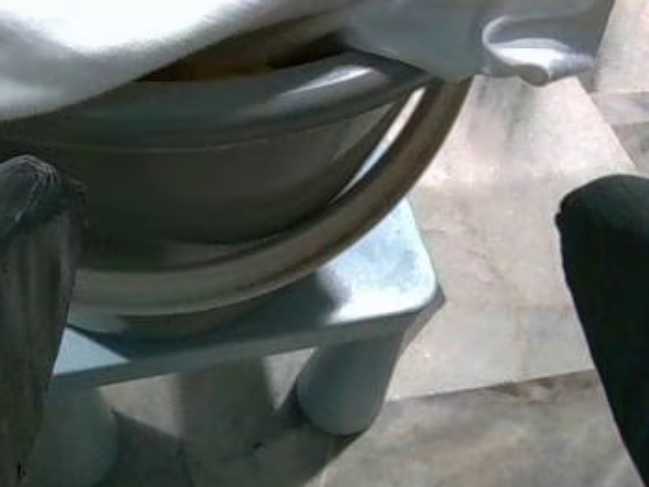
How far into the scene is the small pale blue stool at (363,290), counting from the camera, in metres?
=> Around 0.491 metres.
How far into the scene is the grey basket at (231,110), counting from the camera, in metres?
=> Around 0.192 metres.
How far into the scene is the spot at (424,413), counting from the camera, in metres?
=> Around 0.767 metres.
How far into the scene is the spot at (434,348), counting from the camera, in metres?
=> Around 0.798 metres.
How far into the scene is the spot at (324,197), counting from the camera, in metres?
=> Around 0.323 metres.
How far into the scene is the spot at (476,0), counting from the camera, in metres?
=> Around 0.194 metres.
